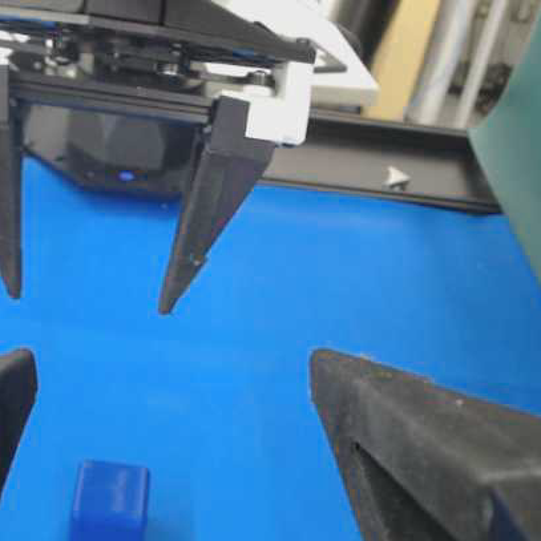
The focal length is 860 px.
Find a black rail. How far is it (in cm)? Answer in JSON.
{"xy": [336, 168], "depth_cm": 86.2}
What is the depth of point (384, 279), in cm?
71.8
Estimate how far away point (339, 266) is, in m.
0.724
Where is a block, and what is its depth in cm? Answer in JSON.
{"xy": [108, 512], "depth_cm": 42.8}
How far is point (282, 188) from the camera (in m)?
0.806
